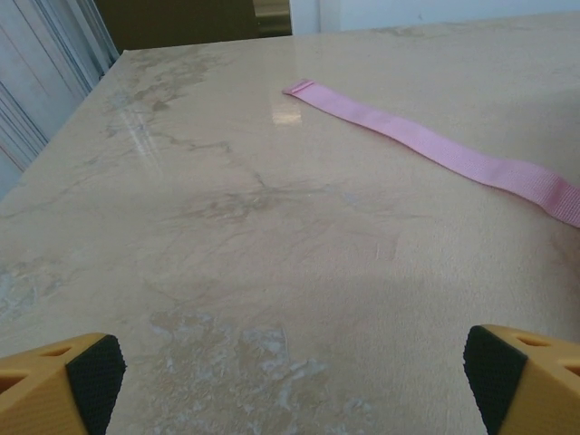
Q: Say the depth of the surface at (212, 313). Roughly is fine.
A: 182 millimeters.
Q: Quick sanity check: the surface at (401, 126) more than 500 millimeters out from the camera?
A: No.
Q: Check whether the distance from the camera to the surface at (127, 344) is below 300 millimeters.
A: Yes.
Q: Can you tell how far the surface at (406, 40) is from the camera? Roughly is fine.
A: 349 millimeters.
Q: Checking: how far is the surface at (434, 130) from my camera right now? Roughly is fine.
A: 255 millimeters.
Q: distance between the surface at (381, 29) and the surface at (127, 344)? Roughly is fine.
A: 376 millimeters.
